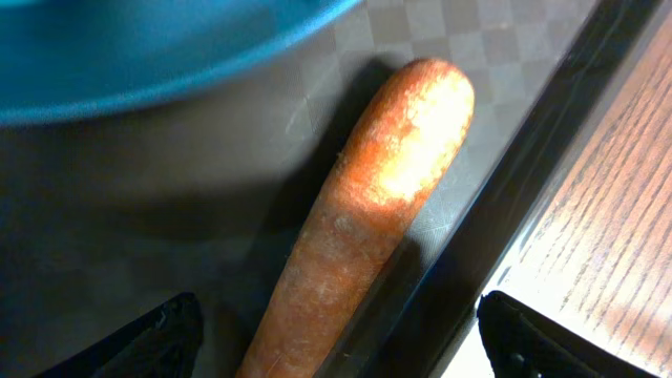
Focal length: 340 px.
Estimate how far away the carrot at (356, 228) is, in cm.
9.1
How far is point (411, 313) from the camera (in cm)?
11.4
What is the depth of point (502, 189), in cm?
11.4
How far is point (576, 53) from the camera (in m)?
0.119
